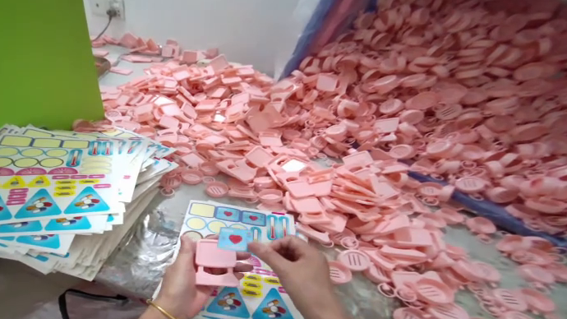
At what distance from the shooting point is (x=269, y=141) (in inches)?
29.45

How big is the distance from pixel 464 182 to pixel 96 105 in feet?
2.98

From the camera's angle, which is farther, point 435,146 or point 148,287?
point 435,146

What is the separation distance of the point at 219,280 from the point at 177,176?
315 millimetres

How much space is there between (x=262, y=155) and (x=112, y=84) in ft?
2.16

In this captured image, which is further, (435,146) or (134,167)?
(435,146)

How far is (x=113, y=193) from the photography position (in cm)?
32.6

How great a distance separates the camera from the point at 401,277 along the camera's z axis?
0.48 m

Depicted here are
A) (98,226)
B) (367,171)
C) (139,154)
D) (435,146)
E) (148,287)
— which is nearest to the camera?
(98,226)

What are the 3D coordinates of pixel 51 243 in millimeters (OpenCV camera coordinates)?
(-285, 133, 242)

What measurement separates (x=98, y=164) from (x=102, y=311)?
42.0cm

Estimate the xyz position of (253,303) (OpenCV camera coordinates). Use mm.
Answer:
(-33, 272, 346)

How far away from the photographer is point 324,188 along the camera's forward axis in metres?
0.61

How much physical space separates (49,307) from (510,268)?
921mm

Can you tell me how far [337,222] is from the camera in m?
0.54

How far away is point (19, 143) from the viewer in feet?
1.19

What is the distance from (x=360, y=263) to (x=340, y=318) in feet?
0.77

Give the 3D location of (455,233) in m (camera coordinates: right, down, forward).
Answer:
(0.356, 0.221, 0.705)

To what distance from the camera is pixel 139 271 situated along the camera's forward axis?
32.5 centimetres

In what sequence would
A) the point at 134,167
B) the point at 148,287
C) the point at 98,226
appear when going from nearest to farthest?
the point at 98,226, the point at 148,287, the point at 134,167

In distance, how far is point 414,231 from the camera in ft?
1.88

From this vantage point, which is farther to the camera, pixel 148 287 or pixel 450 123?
pixel 450 123

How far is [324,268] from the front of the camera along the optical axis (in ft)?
1.00
